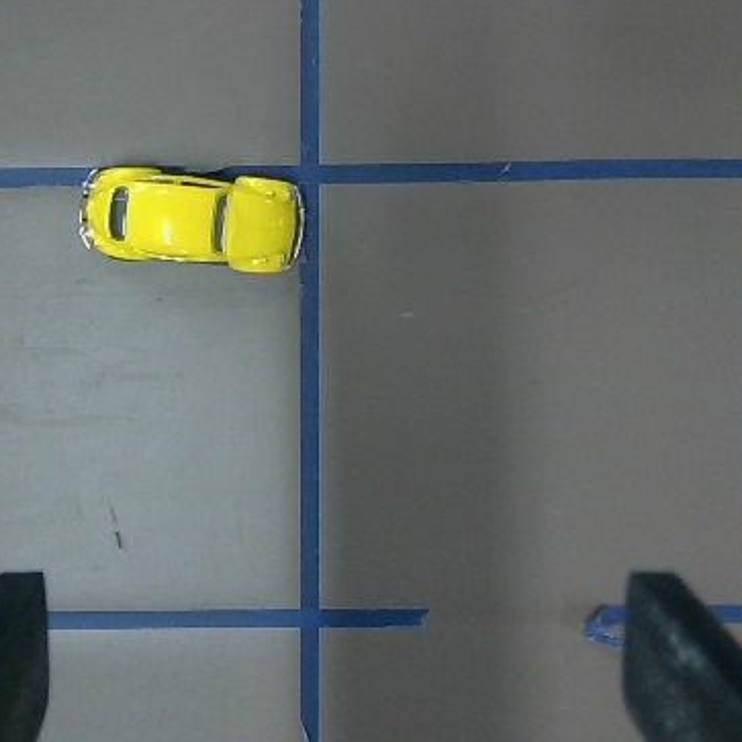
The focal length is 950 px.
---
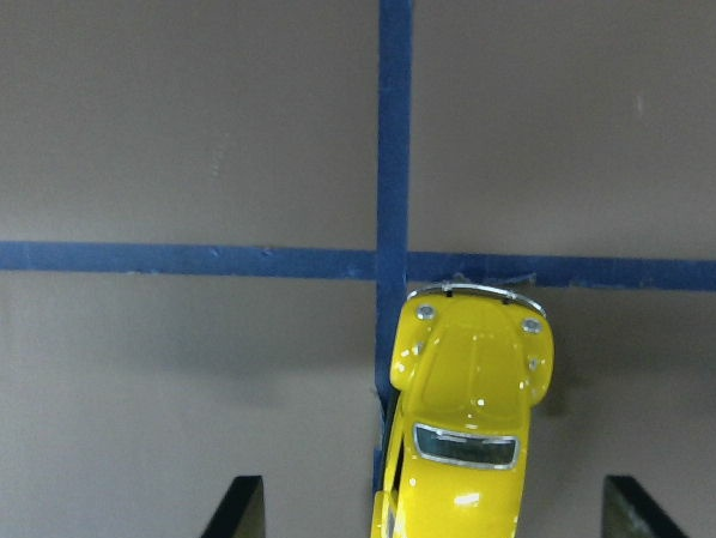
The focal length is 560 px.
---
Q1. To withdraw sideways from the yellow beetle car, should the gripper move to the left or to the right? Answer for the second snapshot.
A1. left

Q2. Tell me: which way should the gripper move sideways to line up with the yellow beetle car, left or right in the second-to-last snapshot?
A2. left

